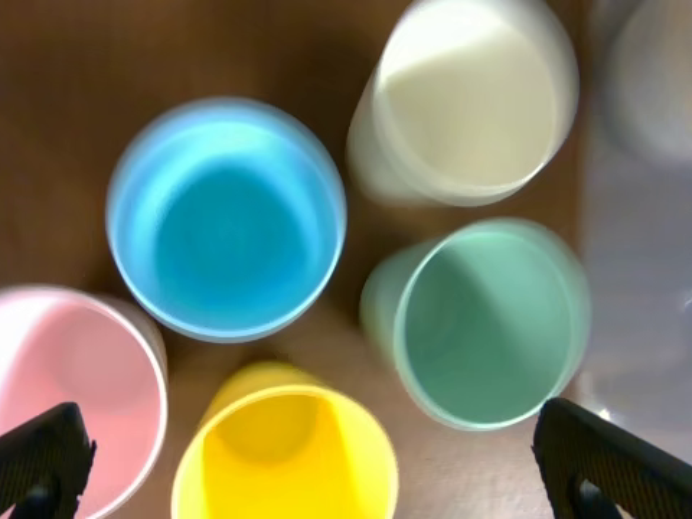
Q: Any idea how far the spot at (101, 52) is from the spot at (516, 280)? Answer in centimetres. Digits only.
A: 22.1
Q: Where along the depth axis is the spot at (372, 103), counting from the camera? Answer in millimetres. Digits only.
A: 168
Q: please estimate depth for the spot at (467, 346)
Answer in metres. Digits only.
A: 0.231
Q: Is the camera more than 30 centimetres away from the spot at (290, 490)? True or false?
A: false
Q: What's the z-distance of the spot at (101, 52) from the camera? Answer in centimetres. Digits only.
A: 22.0
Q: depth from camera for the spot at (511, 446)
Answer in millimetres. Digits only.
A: 270
